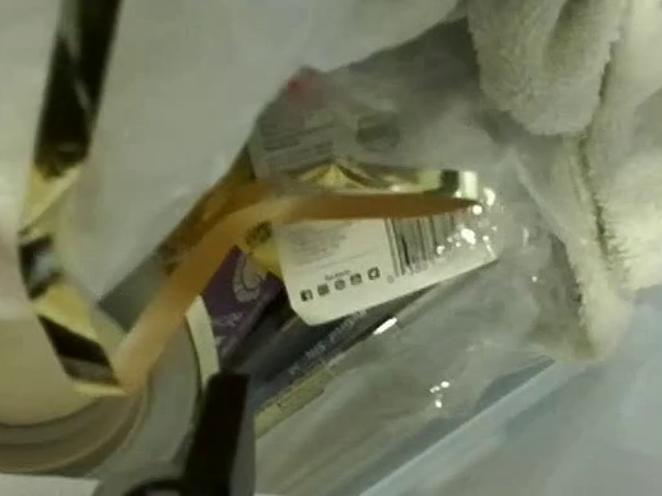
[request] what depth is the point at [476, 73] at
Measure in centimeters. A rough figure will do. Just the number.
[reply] 22
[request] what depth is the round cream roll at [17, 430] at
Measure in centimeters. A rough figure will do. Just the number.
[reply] 24
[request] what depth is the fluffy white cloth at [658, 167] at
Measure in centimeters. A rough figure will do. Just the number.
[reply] 25
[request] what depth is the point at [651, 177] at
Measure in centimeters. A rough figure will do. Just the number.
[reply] 25
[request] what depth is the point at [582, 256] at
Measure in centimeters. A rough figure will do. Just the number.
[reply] 26
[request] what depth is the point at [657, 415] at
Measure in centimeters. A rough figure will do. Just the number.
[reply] 29
